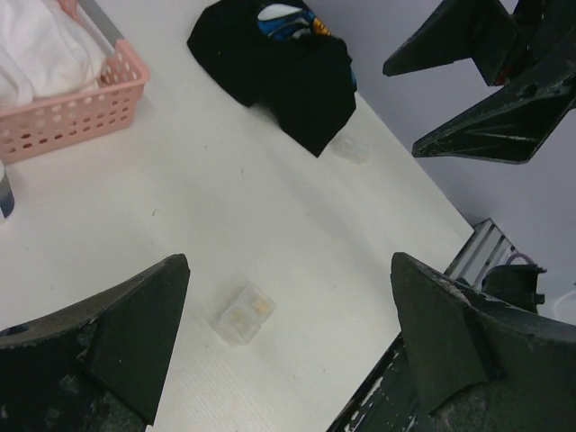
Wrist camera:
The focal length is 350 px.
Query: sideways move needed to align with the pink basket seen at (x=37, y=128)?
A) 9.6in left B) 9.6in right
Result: A) 9.6in left
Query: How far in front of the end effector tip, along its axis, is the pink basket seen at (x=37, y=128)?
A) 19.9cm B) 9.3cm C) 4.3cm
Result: A) 19.9cm
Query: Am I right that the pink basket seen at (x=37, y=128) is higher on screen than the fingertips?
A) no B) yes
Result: B) yes
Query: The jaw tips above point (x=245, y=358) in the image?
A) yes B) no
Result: A) yes
